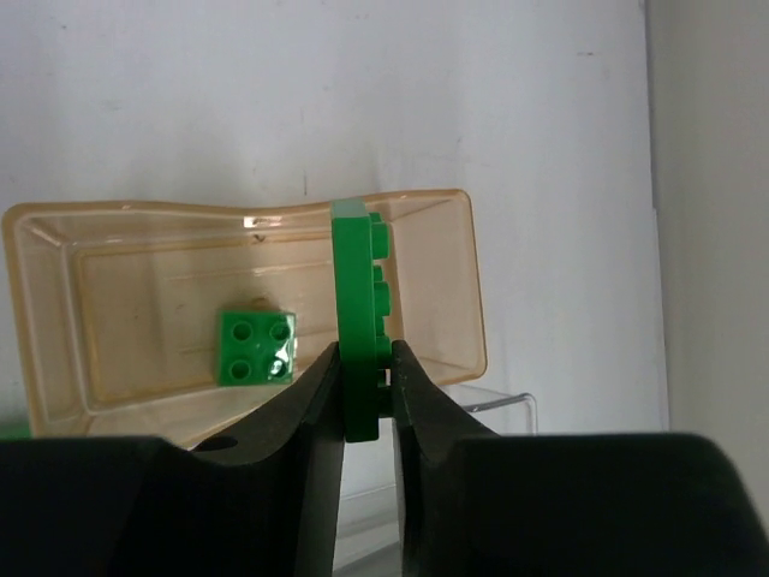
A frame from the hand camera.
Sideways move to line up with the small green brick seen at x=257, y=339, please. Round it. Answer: 5 centimeters to the left, approximately.
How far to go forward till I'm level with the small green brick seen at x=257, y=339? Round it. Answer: That'd be 4 centimeters.
